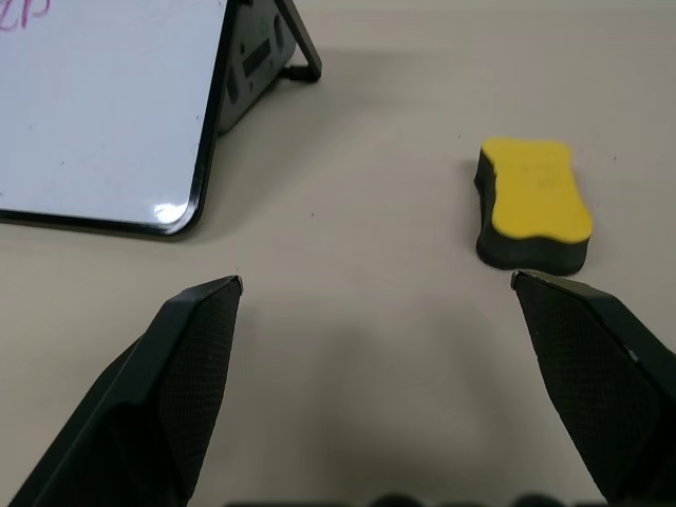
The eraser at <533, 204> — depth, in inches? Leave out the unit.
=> 6.3
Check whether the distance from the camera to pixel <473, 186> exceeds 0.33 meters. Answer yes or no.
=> No.
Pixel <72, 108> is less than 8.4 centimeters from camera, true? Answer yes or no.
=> No.
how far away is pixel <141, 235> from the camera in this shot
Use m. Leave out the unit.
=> 0.177
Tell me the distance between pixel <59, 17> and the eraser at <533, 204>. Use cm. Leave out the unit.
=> 22.5
